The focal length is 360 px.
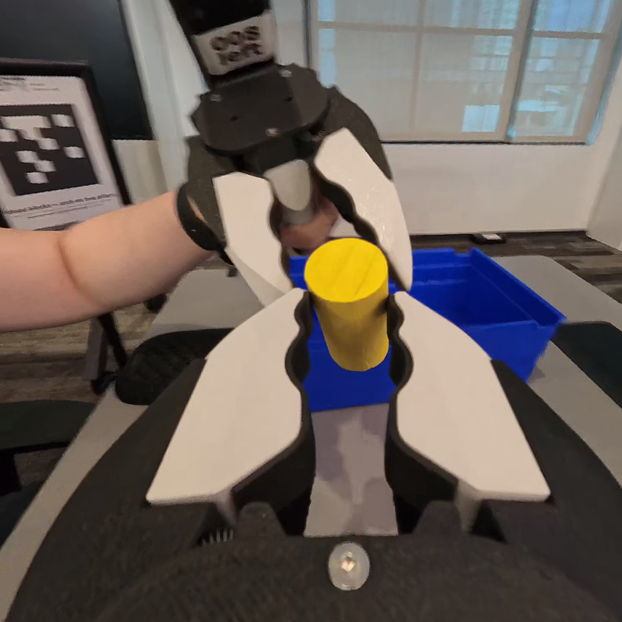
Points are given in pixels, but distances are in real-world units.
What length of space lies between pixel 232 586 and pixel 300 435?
0.093ft

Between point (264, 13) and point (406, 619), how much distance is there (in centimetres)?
22.1

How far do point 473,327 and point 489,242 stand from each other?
294.9cm

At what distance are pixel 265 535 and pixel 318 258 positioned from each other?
93mm

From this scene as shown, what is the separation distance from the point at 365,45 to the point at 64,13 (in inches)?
77.00

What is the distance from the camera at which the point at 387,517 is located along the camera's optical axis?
0.938 feet

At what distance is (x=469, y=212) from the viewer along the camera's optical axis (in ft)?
9.512

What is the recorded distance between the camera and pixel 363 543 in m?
0.052

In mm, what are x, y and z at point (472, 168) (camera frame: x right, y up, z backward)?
(1304, 1129, -2734)

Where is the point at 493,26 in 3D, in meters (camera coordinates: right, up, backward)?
(1.281, 1.963, -2.367)

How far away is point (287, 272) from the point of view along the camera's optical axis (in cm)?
17.4

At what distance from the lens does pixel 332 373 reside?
35.6cm

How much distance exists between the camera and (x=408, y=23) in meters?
2.376

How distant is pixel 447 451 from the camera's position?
0.221ft

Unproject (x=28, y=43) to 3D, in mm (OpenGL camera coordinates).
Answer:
(-796, 768, -1161)

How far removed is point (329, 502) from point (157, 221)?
0.952 feet

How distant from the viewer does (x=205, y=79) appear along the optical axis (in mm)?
206

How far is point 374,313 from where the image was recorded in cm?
13.0
